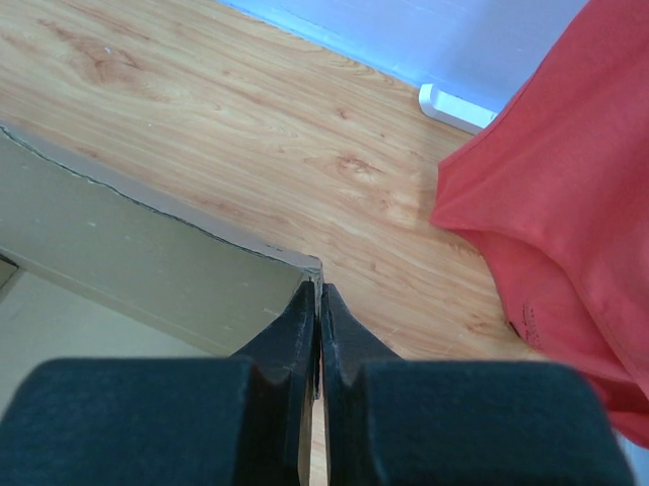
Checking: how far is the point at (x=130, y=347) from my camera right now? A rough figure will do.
The point at (x=130, y=347) sits about 38 cm away.
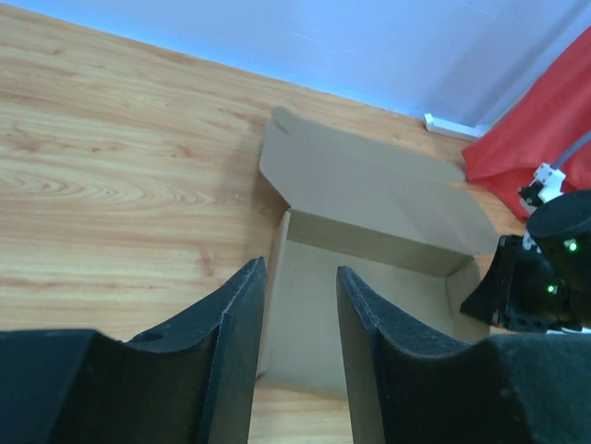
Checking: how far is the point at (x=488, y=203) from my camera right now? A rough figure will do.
The point at (x=488, y=203) sits about 74 cm away.
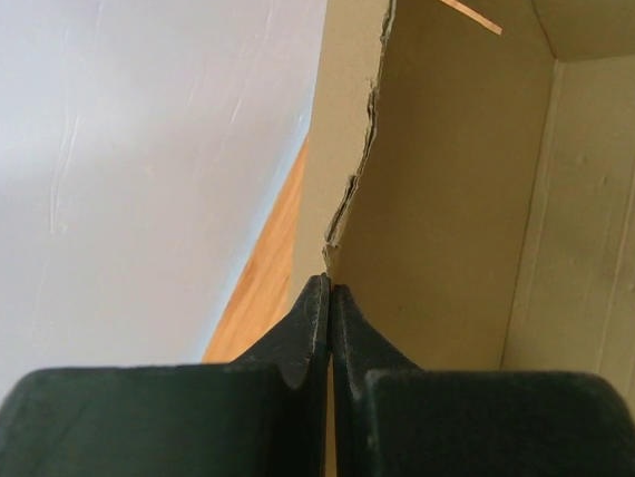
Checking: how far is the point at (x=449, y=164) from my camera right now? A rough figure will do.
The point at (x=449, y=164) sits about 25 cm away.
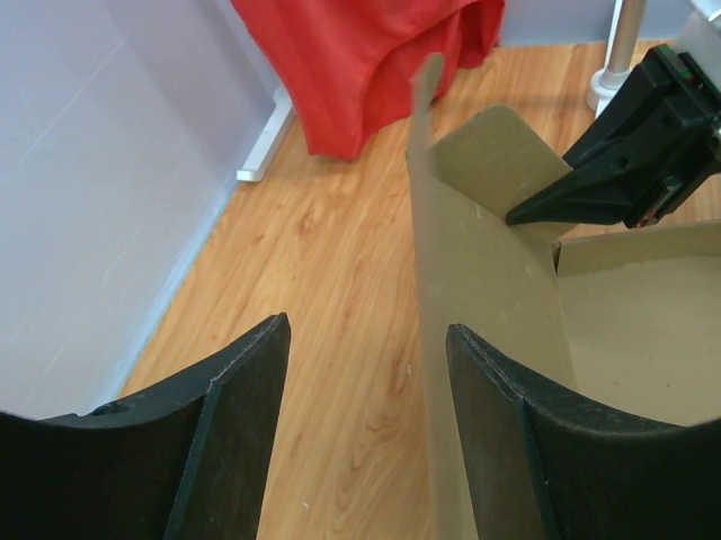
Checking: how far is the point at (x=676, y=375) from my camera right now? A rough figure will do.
The point at (x=676, y=375) sits about 36 cm away.
